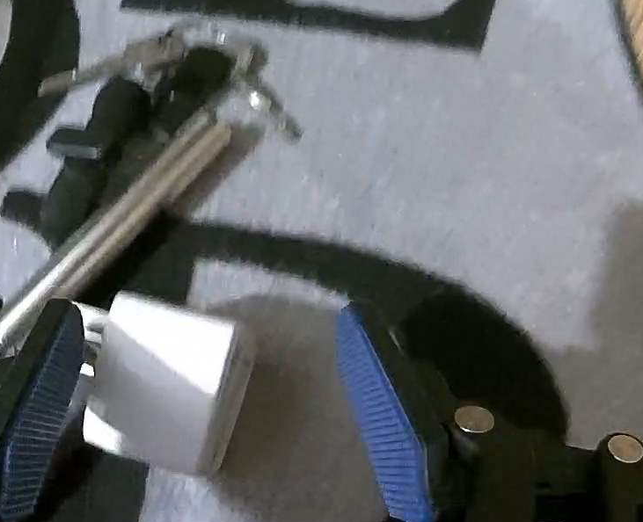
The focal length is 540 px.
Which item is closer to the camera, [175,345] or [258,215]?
[175,345]

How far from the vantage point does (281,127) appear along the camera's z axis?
188 millimetres

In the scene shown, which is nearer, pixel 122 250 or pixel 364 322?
pixel 364 322

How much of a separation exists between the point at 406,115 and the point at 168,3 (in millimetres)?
118

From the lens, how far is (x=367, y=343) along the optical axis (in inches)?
4.00

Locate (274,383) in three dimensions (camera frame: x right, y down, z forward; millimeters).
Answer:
(-12, 34, 146)

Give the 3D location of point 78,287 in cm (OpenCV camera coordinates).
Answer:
(-6.7, 0.9, 14.2)

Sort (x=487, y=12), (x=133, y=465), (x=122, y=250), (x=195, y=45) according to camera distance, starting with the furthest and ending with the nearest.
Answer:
(x=487, y=12) > (x=195, y=45) > (x=122, y=250) > (x=133, y=465)

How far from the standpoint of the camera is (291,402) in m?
0.144

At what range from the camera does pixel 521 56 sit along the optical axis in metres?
0.220

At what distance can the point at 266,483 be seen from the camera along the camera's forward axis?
0.133 meters

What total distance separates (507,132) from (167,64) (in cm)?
13.5

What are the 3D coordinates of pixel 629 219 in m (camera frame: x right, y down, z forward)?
(0.119, -0.011, 0.184)

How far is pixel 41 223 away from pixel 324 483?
11.9cm

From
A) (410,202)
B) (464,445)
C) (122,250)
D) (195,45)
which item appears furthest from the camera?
(195,45)

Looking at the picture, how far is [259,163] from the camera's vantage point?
181 mm

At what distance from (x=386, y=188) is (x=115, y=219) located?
0.088 meters

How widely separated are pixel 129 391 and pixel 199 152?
3.35 inches

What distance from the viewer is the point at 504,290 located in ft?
0.547

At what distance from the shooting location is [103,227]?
149mm

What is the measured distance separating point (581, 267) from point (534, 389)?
48mm

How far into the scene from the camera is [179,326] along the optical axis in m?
0.113

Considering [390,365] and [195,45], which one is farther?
[195,45]
